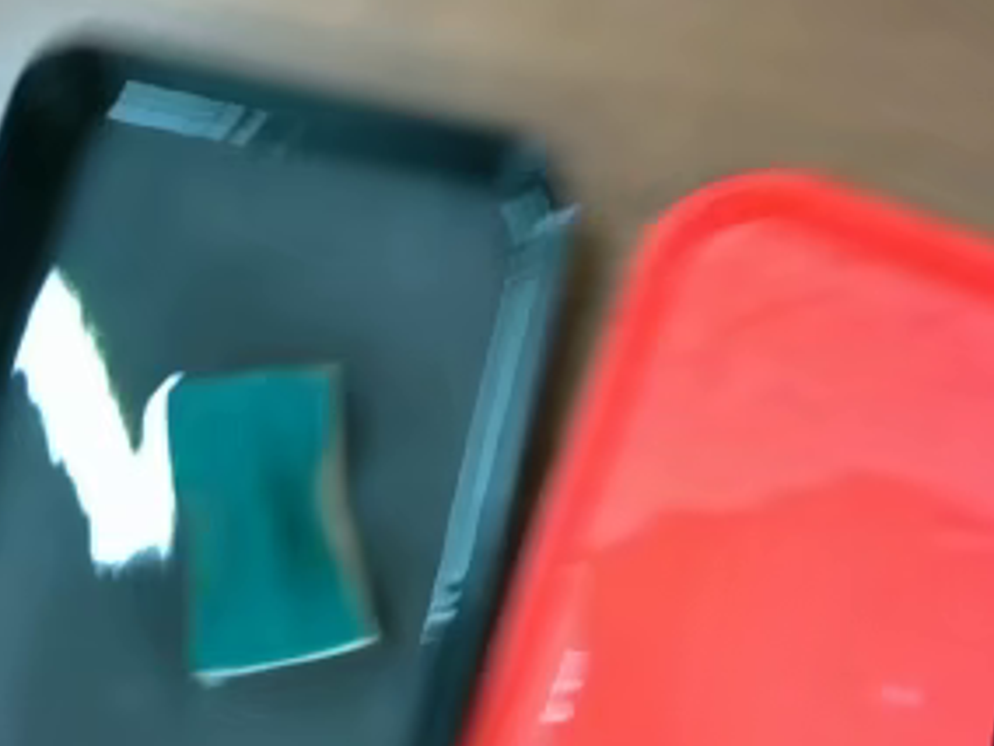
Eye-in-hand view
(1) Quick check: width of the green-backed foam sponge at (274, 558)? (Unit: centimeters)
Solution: 5.1
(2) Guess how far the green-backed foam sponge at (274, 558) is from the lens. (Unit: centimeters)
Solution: 34.8
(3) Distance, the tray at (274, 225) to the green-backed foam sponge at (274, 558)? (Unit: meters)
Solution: 0.119
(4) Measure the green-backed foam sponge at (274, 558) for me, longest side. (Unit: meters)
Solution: 0.088
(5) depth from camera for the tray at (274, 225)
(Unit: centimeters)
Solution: 40.3
